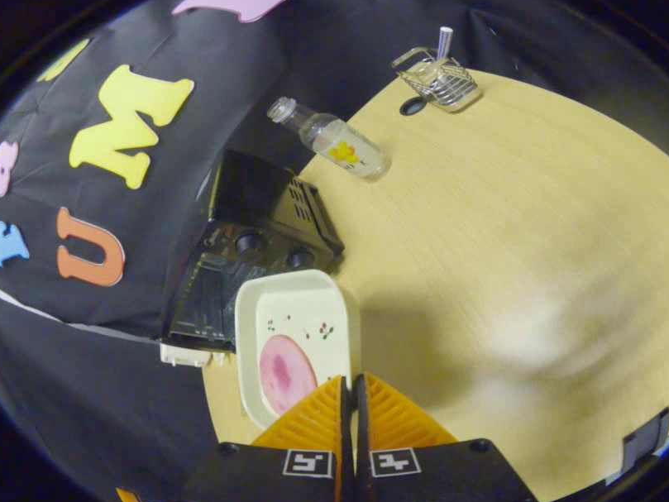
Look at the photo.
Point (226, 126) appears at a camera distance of 21.2in.
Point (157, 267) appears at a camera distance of 30.6in.
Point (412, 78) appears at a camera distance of 11.7in.
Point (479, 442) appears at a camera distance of 2.1in.
